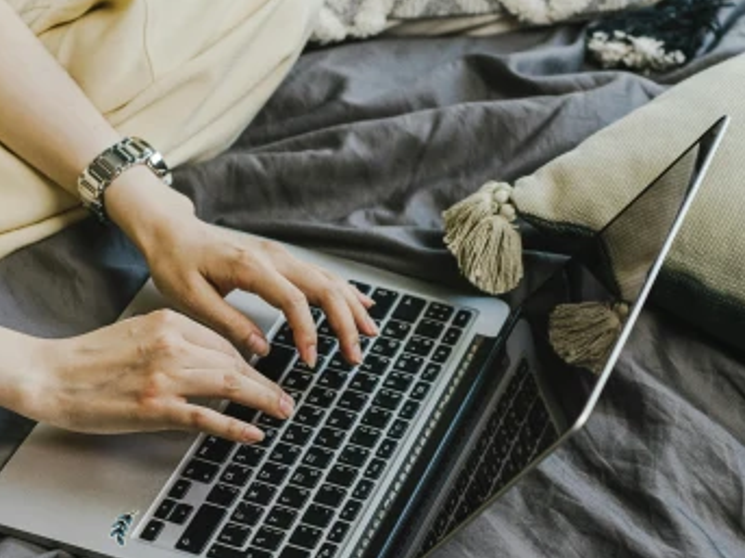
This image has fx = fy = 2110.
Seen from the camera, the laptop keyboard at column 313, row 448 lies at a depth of 116.9 centimeters.
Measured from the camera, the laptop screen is 114.3 centimeters away.
